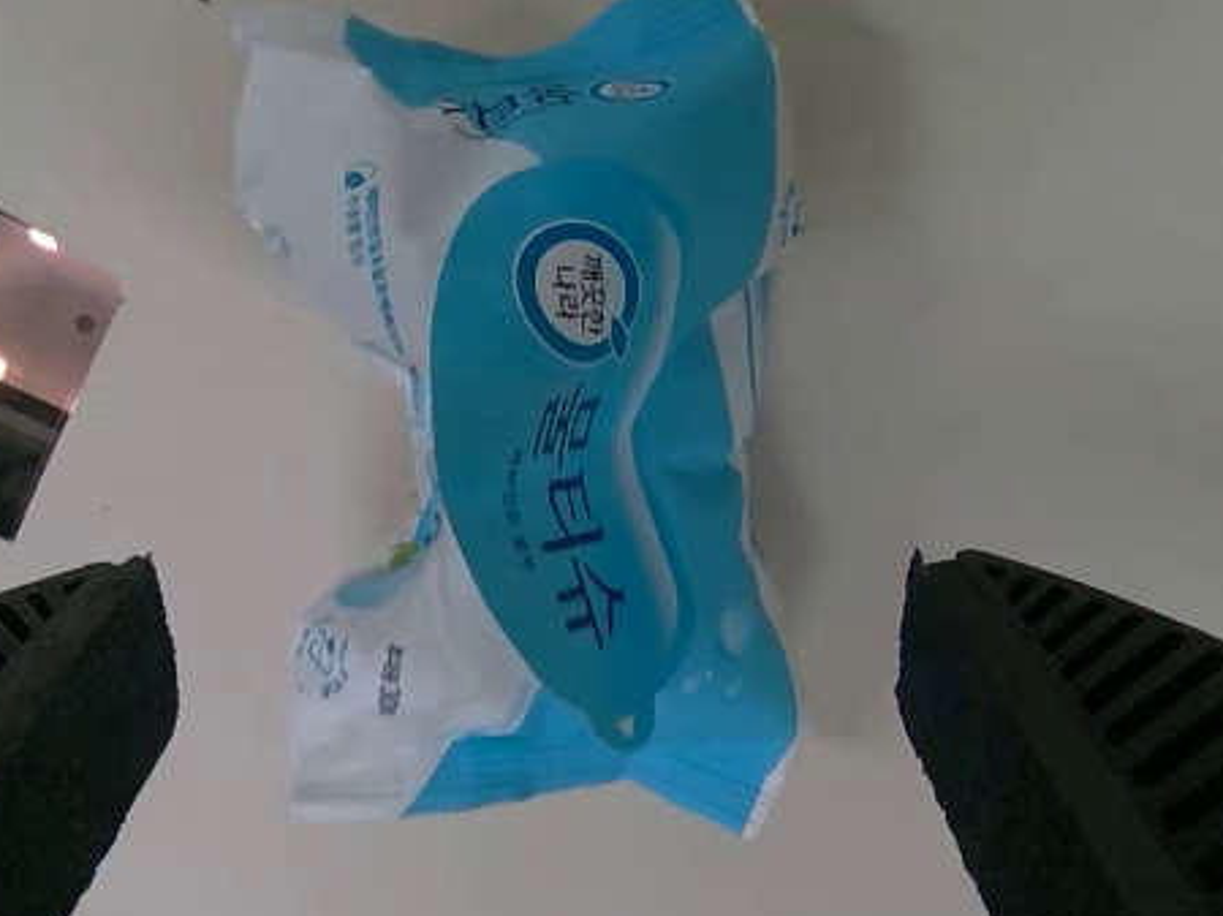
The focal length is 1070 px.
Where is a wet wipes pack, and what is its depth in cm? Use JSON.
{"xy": [547, 232], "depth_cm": 14.0}
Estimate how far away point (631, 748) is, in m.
0.14
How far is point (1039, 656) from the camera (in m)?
0.09
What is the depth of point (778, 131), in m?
0.16
